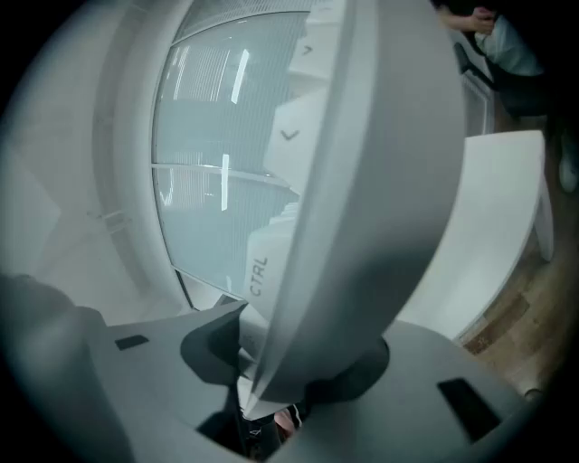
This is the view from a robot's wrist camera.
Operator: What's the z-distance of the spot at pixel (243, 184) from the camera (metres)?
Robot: 0.36
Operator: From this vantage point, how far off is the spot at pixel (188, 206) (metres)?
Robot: 0.42
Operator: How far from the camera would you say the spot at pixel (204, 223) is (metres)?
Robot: 0.44
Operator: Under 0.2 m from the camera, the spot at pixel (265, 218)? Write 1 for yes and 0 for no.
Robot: 0
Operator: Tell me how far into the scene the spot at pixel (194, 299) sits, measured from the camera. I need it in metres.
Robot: 0.81
